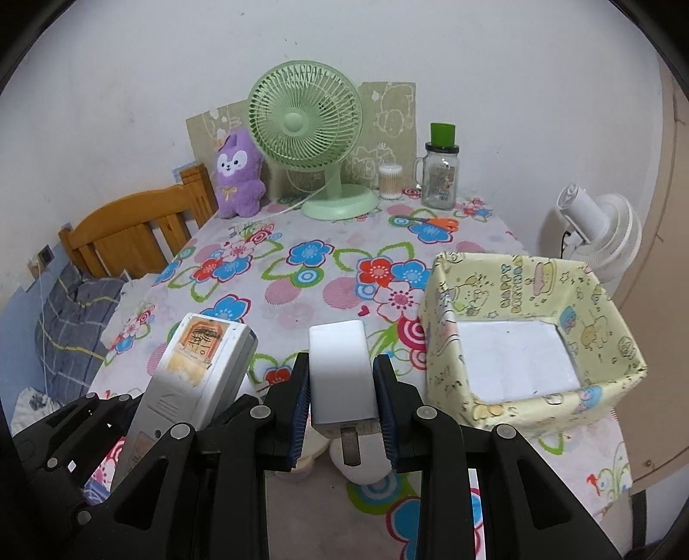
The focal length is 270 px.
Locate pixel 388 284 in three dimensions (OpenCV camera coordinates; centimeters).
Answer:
(6.3, -1.5, 36.1)

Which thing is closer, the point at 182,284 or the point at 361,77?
the point at 182,284

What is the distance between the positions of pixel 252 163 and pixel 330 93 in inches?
11.38

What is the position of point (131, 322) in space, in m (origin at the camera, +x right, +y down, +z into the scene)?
(-0.365, 0.048, 0.352)

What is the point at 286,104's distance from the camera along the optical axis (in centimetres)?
34.3

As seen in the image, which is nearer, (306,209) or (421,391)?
(421,391)

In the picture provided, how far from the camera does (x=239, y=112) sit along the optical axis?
515mm

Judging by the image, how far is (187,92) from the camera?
0.457m

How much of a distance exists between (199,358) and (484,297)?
260mm

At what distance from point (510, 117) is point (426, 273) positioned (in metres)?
0.535

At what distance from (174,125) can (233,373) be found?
2.538 ft

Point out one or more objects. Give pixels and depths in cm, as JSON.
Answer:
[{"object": "tabletop", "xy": [301, 301], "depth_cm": 35.0}, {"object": "white floor", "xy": [518, 360], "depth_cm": 23.5}, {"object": "white rectangular plastic block", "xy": [339, 370], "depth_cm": 10.3}]

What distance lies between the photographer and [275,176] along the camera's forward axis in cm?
63.7

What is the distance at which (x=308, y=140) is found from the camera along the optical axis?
15.20 inches

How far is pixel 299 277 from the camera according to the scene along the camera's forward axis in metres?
0.391

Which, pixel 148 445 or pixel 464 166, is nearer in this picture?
pixel 148 445

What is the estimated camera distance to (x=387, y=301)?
33.7 cm

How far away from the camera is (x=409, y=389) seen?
0.304ft
